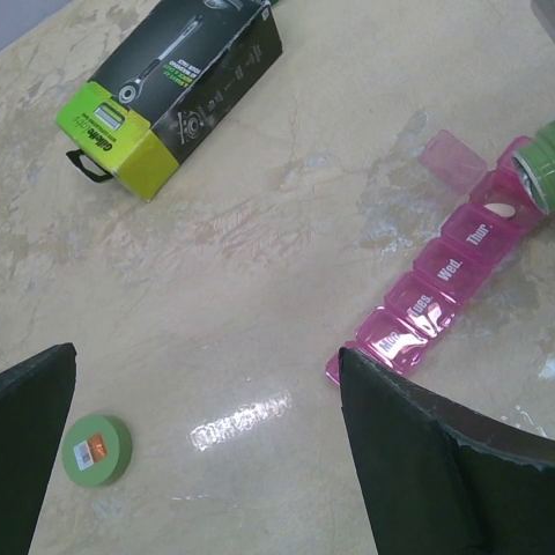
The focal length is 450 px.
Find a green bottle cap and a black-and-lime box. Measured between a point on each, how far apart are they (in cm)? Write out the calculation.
Green bottle cap: at (97, 449), depth ≈ 31.9 cm
Black-and-lime box: at (171, 98), depth ≈ 35.1 cm
Difference across the image ≈ 26.6 cm
Depth difference = 35.1 − 31.9 = 3.2 cm
Straight-line distance = √(difference across the image² + depth difference²) = √(26.6² + 3.2²) = 26.8 cm
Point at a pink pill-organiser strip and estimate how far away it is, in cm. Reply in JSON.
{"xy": [443, 289], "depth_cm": 27.2}
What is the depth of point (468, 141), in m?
0.317
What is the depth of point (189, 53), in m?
0.361
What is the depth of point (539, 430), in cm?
25.4
